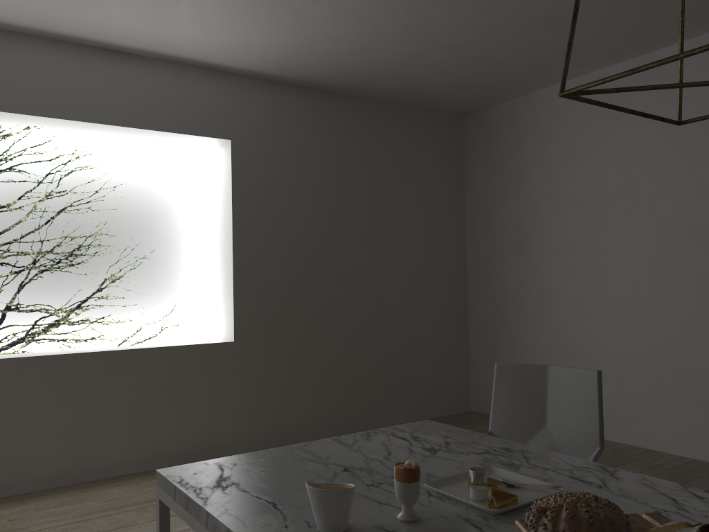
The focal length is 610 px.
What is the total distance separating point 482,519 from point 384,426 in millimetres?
3368

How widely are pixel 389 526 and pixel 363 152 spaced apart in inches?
140

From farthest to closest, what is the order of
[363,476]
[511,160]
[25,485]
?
1. [511,160]
2. [25,485]
3. [363,476]

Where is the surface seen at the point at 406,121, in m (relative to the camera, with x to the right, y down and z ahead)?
(0.40, -1.10, 4.66)

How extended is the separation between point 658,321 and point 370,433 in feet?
8.31

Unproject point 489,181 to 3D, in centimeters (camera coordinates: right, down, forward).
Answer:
(104, -65, 475)

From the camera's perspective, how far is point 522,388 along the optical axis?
208cm

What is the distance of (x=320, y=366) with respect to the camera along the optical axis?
415cm

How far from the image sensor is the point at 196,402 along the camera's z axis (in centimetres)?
366

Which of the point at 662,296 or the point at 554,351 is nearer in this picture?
the point at 662,296

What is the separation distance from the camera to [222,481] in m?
1.39

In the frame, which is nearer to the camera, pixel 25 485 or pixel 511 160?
pixel 25 485

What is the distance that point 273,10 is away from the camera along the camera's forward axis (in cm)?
300

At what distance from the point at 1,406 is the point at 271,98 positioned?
93.4 inches

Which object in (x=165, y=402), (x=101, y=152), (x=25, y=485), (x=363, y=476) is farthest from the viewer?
(x=101, y=152)

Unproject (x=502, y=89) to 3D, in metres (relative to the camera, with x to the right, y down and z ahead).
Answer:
(1.04, -1.24, 4.31)

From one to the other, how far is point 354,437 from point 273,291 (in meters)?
2.29

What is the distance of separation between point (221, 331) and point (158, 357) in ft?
1.72

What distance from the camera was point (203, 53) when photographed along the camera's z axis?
139 inches

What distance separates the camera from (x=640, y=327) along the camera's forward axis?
12.2ft

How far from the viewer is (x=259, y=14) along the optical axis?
3.05 meters

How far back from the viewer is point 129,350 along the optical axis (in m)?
3.45

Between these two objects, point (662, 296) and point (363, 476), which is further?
point (662, 296)
